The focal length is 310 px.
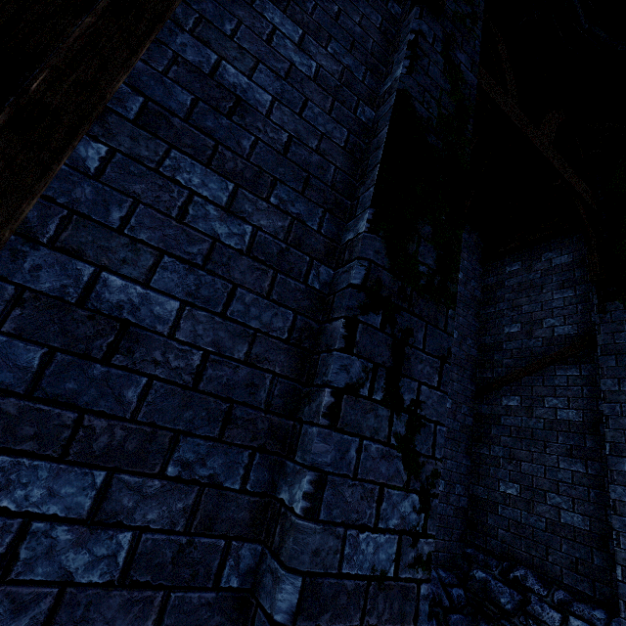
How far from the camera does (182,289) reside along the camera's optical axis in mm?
1518

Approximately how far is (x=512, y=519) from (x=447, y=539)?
1144 millimetres

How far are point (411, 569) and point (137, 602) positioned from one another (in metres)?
1.19

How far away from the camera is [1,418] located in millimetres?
1118

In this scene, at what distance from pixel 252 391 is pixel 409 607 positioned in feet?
4.07

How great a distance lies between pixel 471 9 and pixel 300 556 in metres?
4.84

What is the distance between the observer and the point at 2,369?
1146 mm

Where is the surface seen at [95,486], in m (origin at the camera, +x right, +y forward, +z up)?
(-0.84, 1.21, -0.67)

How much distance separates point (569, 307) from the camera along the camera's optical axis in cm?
591

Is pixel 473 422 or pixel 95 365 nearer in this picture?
pixel 95 365

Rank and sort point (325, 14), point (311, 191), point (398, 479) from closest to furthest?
point (398, 479) → point (311, 191) → point (325, 14)

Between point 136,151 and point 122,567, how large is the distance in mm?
1812

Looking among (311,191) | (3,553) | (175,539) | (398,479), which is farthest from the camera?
(311,191)

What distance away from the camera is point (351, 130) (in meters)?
2.36

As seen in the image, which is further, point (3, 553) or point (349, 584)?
point (349, 584)

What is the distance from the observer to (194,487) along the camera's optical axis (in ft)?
4.51

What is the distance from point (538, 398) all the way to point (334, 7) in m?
6.52

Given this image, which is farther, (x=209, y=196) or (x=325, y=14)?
(x=325, y=14)

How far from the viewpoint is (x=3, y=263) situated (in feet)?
3.96

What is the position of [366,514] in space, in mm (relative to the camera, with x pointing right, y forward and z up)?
(246, 1443, -931)

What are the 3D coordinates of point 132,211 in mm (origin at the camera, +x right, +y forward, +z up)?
(-850, 1475, 477)

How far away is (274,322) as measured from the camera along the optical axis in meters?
1.72

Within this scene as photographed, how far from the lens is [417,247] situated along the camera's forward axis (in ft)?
6.59
